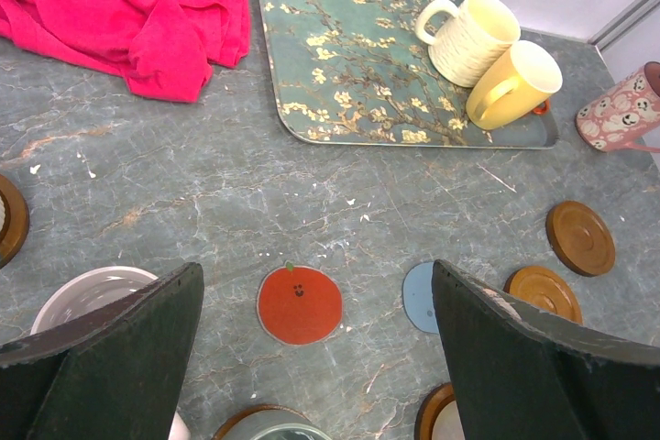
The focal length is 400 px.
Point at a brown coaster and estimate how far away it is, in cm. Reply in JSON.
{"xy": [577, 231], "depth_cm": 54.6}
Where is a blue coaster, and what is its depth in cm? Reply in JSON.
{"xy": [418, 292], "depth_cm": 43.7}
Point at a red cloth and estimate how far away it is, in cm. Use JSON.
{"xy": [150, 41], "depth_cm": 39.9}
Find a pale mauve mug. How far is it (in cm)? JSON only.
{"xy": [647, 101], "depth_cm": 57.6}
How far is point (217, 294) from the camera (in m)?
0.372
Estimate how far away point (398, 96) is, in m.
0.538
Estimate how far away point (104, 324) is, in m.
0.087
